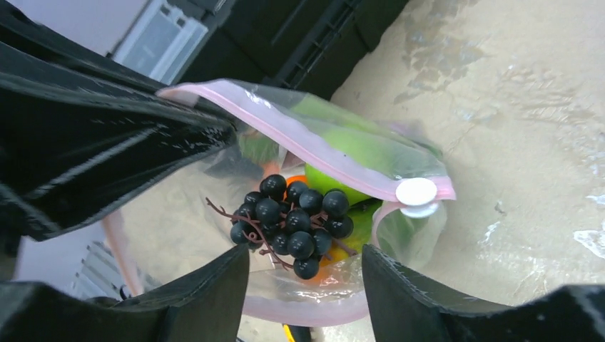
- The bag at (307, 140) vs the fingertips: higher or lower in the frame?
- In the frame, the bag at (307, 140) appears higher than the fingertips.
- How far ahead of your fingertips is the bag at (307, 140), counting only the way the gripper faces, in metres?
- Still 0.024m.
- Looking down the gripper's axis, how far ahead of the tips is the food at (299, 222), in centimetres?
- That'd be 4.8cm.
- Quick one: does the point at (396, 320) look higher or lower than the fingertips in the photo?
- In the photo, the point at (396, 320) appears lower than the fingertips.
